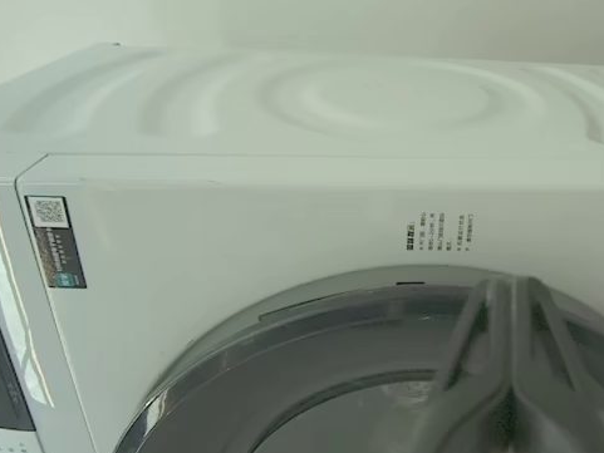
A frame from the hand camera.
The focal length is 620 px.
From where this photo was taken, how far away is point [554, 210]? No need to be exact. Along the camera's viewing axis, point [554, 210] is 41 cm out.
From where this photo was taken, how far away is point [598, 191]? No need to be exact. Along the camera's viewing axis, point [598, 191] is 40 cm out.
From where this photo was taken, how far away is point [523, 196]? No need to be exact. Along the camera's viewing axis, point [523, 196] is 41 cm out.
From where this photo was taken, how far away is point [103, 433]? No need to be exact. Along the camera's viewing axis, point [103, 433] is 51 cm out.
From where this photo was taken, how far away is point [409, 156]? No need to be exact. Along the camera's viewing axis, point [409, 156] is 46 cm out.
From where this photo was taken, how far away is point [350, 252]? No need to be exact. Along the camera's viewing axis, point [350, 252] is 44 cm out.
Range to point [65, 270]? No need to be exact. Point [65, 270] sits 46 cm from the camera.
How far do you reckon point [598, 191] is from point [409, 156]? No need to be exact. Point [598, 191] and point [409, 156] sit about 14 cm from each other.
